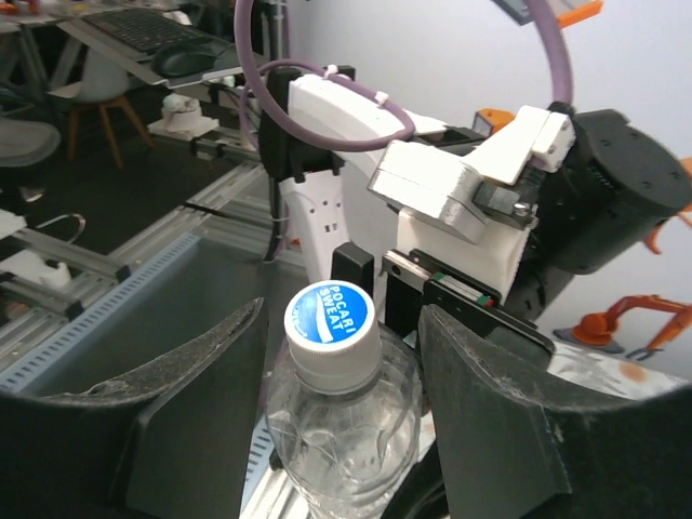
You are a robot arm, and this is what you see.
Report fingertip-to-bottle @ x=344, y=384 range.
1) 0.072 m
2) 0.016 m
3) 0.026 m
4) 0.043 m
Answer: 3) 0.026 m
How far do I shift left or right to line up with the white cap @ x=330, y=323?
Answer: left 0.004 m
